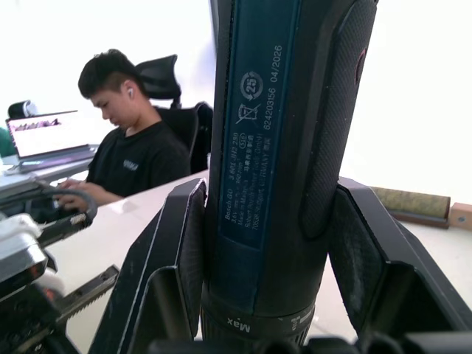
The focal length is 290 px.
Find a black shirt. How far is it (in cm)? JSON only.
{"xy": [141, 161], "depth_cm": 96.8}
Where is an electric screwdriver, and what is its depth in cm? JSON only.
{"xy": [290, 60], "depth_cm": 5.9}
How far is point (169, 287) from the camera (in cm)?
6.0
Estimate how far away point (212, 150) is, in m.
0.075
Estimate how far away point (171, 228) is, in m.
0.066
